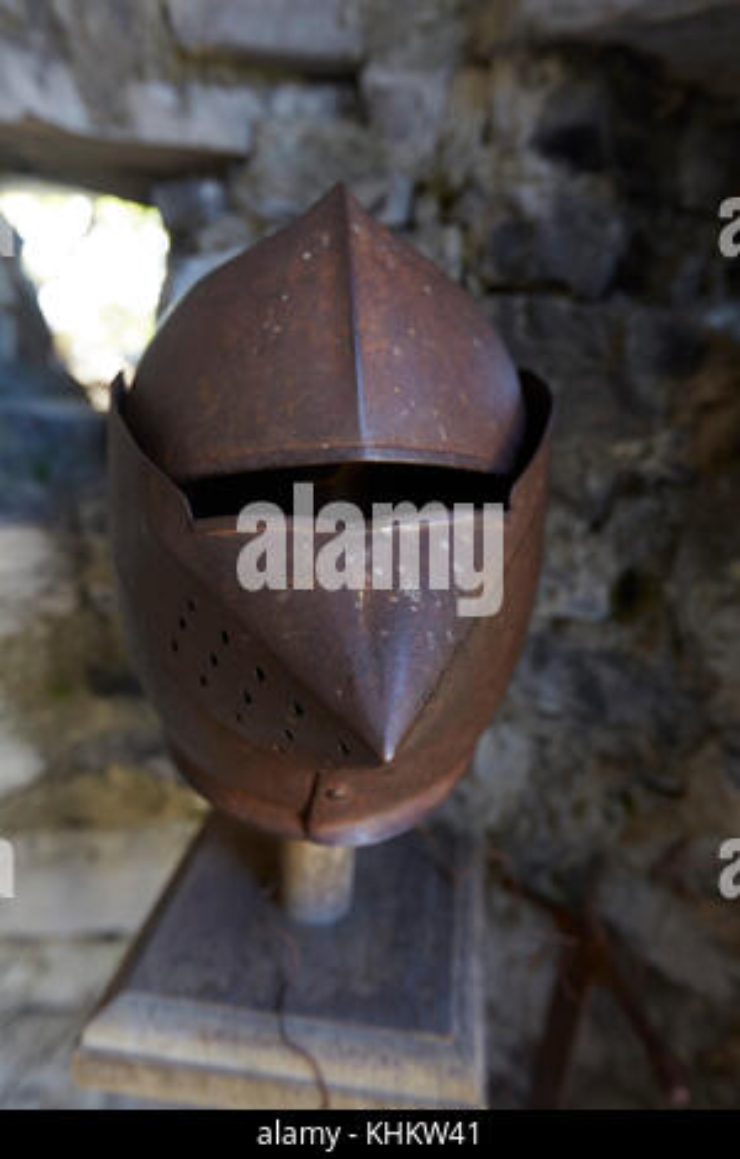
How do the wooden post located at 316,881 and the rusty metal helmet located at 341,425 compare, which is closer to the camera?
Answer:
rusty metal helmet
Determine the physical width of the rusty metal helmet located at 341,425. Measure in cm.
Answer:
18.9
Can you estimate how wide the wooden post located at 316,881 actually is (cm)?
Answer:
4.5
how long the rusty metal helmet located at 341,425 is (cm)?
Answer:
29.0
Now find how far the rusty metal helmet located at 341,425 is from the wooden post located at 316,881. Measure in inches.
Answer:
11.9
